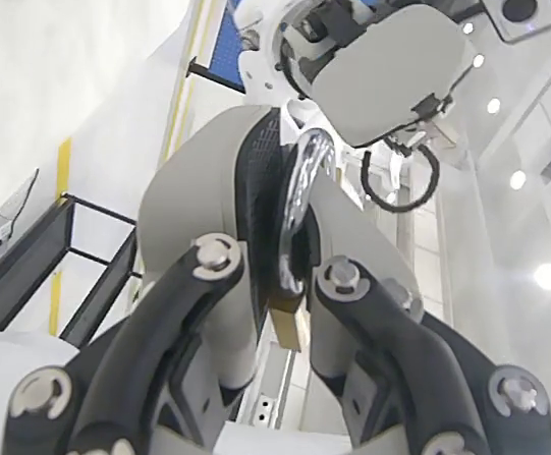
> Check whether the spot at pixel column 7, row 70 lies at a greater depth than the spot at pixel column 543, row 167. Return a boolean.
False
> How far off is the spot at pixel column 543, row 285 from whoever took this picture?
About 8.19 meters
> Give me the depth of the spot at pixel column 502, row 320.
About 8.75 meters
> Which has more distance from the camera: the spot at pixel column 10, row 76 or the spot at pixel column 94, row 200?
The spot at pixel column 94, row 200
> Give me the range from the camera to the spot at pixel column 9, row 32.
About 0.30 meters
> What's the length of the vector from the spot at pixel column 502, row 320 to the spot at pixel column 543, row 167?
About 3.02 meters
